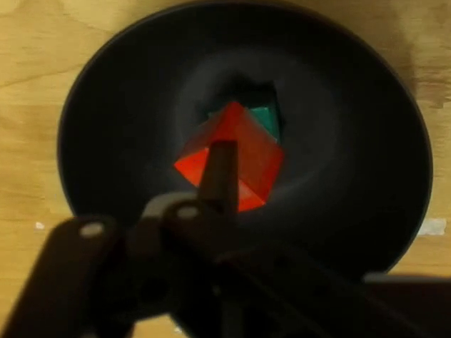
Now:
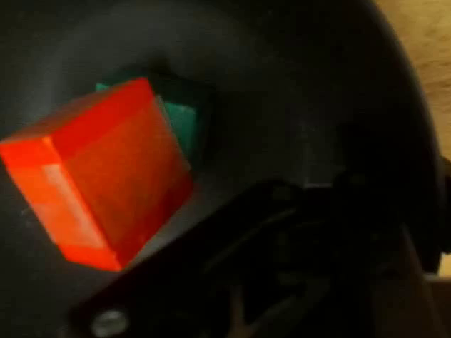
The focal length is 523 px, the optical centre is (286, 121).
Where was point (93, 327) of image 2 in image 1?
on the gripper
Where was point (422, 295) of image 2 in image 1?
on the gripper
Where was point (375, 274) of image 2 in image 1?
on the gripper
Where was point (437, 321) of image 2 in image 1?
on the gripper
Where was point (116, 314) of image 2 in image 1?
on the gripper
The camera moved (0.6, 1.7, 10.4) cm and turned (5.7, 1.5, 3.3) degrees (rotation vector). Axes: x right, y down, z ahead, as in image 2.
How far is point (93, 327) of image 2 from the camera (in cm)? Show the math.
In image 1: it moves with the camera, so can't triangulate
Depth ≈ 8.2 cm
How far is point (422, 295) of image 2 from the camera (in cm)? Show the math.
In image 1: it moves with the camera, so can't triangulate
Depth ≈ 8.3 cm
